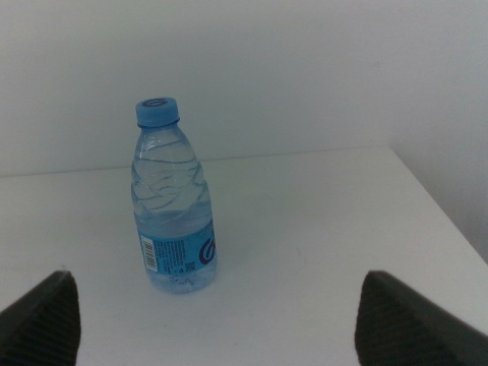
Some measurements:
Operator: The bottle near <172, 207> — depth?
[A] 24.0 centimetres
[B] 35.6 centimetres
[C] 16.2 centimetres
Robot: [B]
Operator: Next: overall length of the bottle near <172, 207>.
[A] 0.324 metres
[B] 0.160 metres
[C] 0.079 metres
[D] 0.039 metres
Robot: [B]
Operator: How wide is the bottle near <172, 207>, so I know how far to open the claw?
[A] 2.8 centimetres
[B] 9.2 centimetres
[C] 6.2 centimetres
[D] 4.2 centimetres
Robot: [C]
